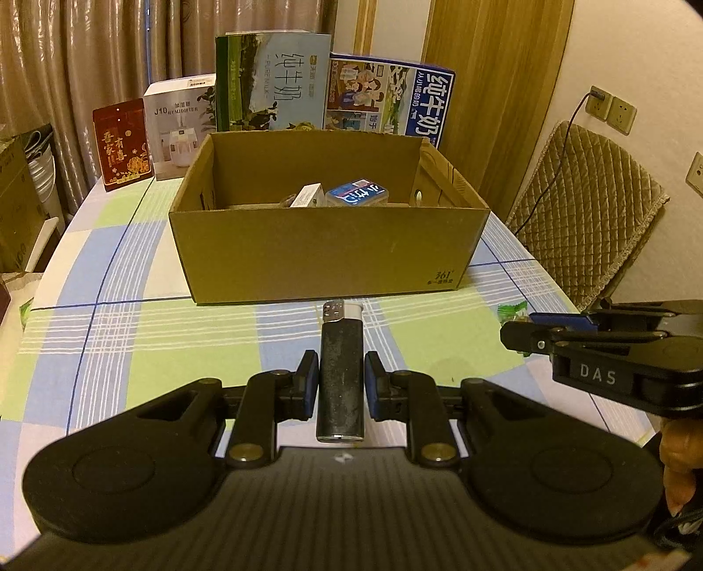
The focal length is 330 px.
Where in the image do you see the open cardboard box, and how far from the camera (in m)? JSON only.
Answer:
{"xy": [325, 251], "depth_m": 0.328}

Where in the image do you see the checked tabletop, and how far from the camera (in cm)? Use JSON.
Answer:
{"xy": [132, 334], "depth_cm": 31.1}

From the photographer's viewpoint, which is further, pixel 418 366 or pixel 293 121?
pixel 293 121

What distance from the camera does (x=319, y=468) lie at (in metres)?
0.06

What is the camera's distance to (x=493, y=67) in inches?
26.17

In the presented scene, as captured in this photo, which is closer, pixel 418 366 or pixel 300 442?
pixel 300 442

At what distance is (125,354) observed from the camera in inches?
11.49

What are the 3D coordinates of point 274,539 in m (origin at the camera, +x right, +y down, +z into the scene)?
(-0.011, 0.040, 0.038)

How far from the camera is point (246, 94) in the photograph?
0.49 meters

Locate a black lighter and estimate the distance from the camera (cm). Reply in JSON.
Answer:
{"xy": [342, 374], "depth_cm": 14.1}

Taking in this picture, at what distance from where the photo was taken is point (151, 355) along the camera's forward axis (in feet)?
0.98

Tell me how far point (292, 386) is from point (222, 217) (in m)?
0.21

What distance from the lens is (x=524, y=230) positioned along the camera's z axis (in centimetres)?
92.1

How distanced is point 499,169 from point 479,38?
17.31 inches

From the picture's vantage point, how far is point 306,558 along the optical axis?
0.04 meters

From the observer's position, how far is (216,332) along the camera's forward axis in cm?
33.2

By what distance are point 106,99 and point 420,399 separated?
5.455 feet

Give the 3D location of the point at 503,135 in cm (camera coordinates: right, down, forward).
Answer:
(48.0, -43.1, 83.3)

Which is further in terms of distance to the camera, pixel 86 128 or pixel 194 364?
pixel 86 128

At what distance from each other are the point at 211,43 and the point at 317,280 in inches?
51.69
